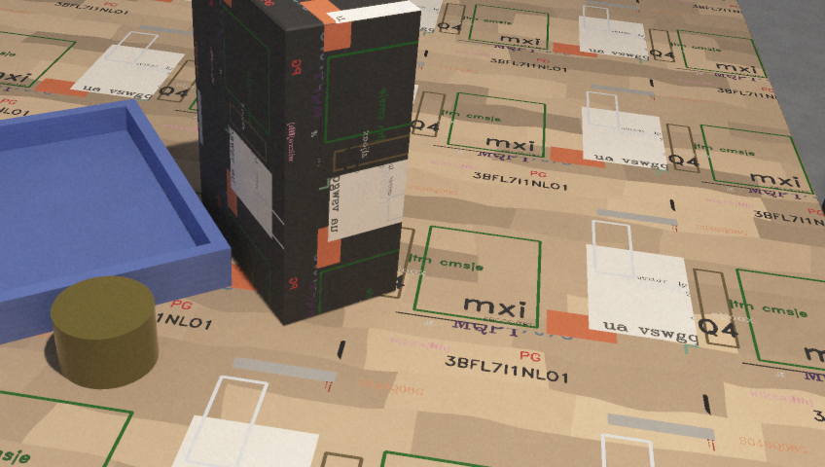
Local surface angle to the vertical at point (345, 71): 0°
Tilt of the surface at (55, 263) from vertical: 90°
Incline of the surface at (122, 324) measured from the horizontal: 0°
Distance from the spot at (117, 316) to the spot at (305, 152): 10 cm
